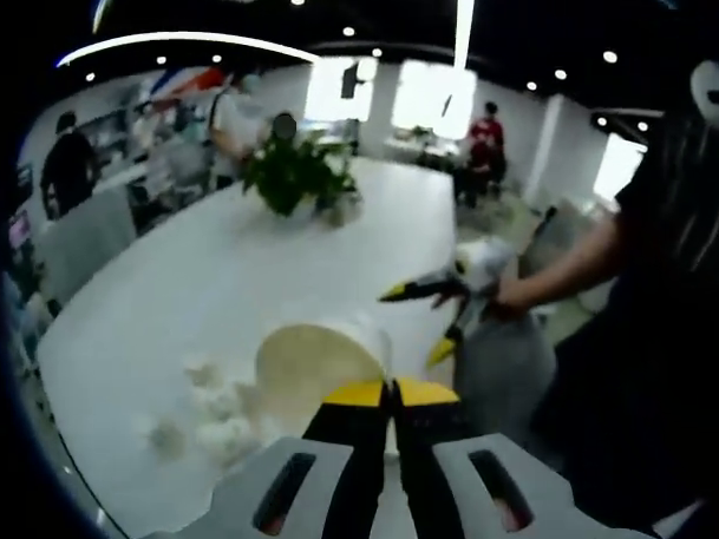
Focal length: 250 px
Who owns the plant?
I can't tell who owns the plant from the photo.
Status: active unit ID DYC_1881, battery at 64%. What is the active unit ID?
DYC_1881
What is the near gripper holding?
Nothing clearly visible between its tips
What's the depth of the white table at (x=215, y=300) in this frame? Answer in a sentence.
It's roughly 54.2 centimeters from the lens.
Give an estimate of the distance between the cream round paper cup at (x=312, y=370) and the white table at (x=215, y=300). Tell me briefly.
Close to 54.5 centimeters.
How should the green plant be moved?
Hold its base, avoid crushing leaves
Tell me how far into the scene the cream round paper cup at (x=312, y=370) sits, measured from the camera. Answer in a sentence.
It's about 11.1 centimeters away.
